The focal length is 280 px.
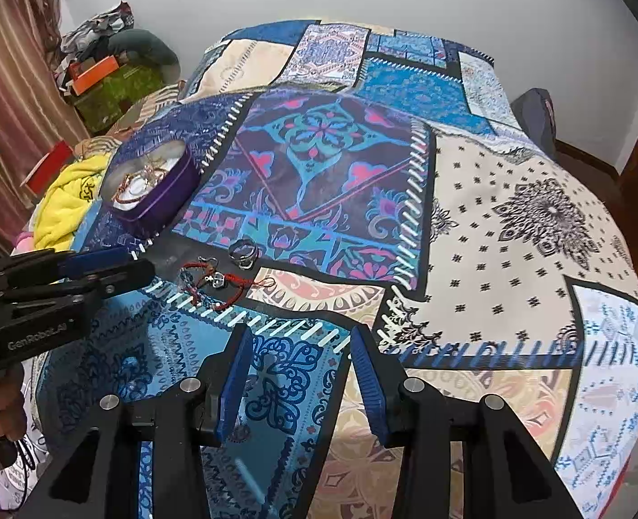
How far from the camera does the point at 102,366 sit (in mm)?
139

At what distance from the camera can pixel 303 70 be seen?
0.505 metres

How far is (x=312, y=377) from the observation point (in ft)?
0.458

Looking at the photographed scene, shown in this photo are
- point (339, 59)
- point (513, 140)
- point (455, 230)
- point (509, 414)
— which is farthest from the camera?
point (339, 59)

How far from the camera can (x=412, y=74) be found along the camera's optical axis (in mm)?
480

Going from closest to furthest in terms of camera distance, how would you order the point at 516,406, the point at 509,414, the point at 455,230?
1. the point at 509,414
2. the point at 516,406
3. the point at 455,230

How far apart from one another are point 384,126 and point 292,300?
0.631ft

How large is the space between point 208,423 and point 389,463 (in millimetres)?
104

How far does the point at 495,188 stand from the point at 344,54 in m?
0.523

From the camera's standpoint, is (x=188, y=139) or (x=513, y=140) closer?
(x=188, y=139)

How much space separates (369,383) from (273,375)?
0.220ft

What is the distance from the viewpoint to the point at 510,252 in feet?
0.507

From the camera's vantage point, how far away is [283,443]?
11.5 centimetres

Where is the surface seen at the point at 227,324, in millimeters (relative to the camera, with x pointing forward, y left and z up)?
(164, 57, -41)

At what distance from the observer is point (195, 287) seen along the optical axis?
18.1 centimetres

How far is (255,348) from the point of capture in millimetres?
148

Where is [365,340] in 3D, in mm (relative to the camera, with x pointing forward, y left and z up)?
(103, -18, -31)

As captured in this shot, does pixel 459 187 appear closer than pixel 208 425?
No

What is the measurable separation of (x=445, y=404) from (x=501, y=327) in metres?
0.082

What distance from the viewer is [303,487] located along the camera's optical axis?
0.338 feet

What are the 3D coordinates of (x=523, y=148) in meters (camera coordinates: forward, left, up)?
(0.242, -0.243, 0.130)

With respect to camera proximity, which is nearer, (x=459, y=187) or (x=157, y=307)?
(x=157, y=307)

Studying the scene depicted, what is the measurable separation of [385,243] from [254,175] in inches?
5.04
